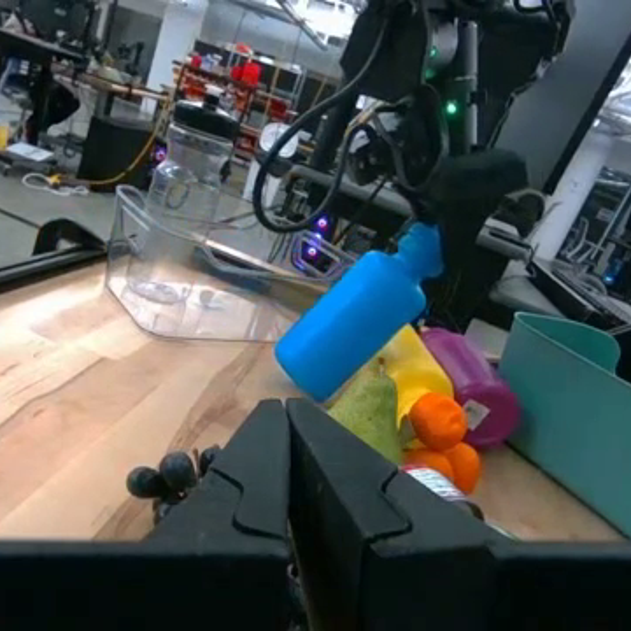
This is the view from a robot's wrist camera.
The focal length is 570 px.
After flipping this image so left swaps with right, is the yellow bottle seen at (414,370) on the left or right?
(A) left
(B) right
A
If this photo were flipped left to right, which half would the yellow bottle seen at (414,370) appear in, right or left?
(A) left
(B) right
A
